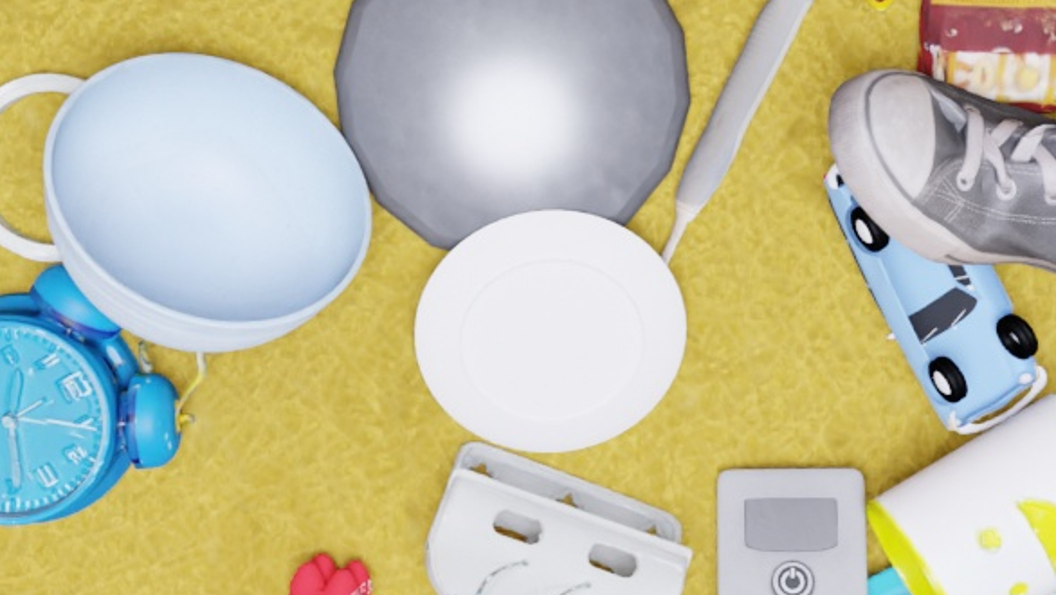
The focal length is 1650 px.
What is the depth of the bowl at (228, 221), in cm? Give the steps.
Opposite edges: (46, 202), (370, 202)
Physical size ~ 15.3 cm
Apparent size = 370 - 46 = 324 px
Depth = focal length * physical size / apparent size = 1650 * 15.3 / 324 = 77.9 cm
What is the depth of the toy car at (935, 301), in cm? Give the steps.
Opposite edges: (833, 170), (983, 430)
Physical size ~ 14.8 cm
Apparent size = sqrt((983 - 833)**2 + (430 - 170)**2) = 300 px
Depth = focal length * physical size / apparent size = 1650 * 14.8 / 300 = 81.4 cm
